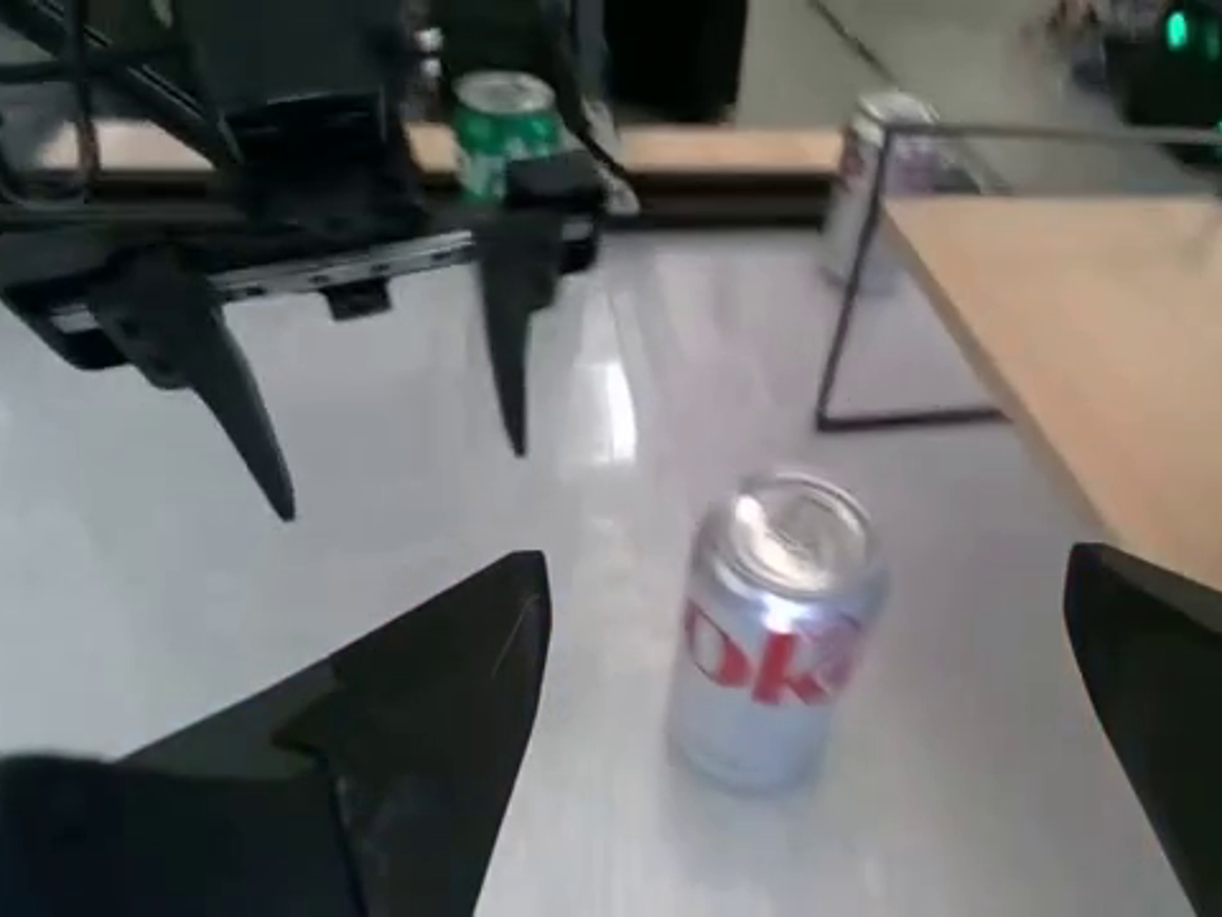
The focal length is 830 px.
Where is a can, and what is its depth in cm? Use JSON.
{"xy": [775, 625], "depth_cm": 25.2}
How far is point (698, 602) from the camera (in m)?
0.269
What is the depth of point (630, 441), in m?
0.462
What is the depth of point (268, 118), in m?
0.228
